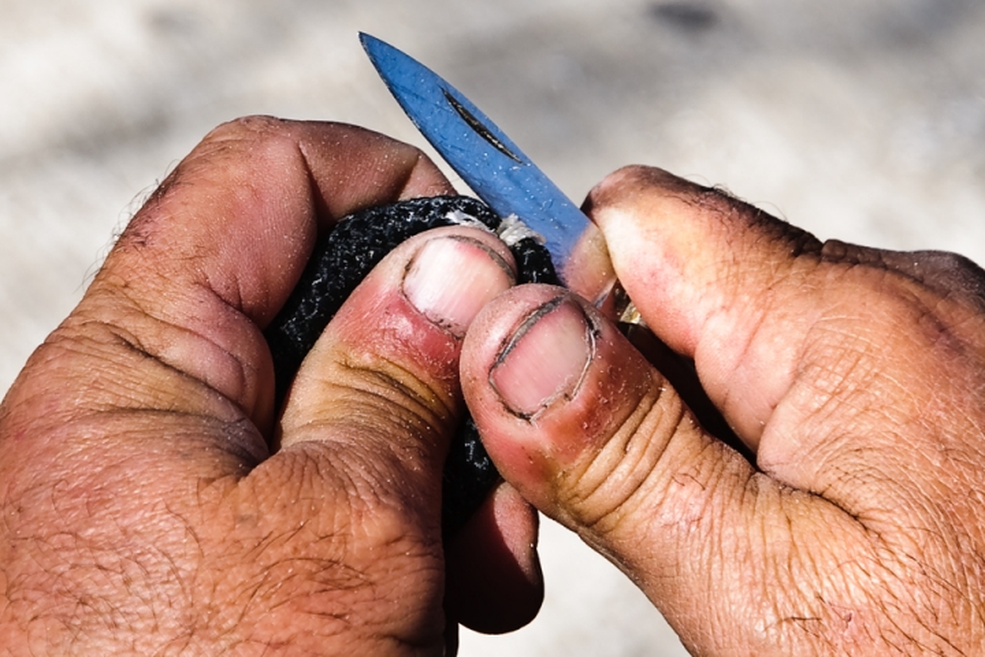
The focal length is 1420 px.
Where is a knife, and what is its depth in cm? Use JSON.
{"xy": [500, 173], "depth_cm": 23.3}
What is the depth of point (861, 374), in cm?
21.4
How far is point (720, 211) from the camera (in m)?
0.242
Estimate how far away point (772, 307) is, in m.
0.232
